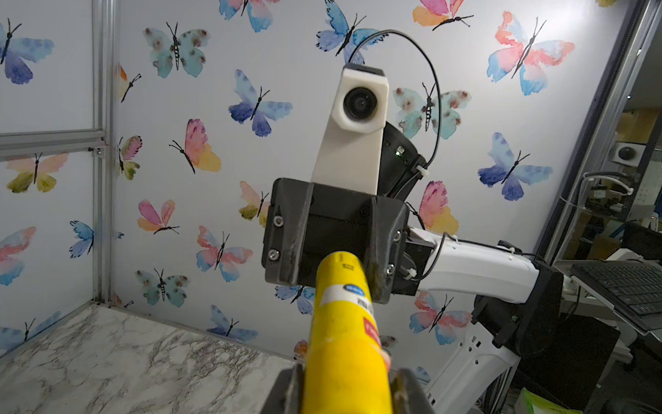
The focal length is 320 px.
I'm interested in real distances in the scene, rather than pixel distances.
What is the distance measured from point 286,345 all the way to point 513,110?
0.740 metres

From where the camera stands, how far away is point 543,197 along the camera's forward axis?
0.658 meters

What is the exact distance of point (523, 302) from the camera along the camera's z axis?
1.290ft

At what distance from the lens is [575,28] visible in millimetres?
571

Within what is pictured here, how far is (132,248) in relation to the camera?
32.33 inches

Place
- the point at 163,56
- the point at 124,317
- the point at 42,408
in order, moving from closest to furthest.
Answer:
the point at 42,408, the point at 163,56, the point at 124,317

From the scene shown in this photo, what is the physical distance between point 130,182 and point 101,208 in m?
0.088

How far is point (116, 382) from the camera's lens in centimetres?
64.0

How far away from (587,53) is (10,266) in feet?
3.764

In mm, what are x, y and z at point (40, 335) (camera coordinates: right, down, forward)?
(-619, 255, 704)

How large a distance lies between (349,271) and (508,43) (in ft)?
2.110

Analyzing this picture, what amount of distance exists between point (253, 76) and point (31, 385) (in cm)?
68.2

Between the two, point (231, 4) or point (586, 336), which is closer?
point (231, 4)

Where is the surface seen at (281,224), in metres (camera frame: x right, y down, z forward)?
(-0.030, 0.010, 0.199)

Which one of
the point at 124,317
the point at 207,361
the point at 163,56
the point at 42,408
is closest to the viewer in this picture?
the point at 42,408

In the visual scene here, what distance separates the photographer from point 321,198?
0.205 meters

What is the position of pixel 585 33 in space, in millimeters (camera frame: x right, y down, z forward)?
(472, -301, 572)

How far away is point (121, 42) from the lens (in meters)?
0.689

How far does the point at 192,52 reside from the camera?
0.673 meters

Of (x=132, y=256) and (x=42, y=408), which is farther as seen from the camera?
(x=132, y=256)

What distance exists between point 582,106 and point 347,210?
0.650m

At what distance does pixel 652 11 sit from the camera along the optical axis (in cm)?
52.9

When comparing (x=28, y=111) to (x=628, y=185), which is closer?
(x=628, y=185)
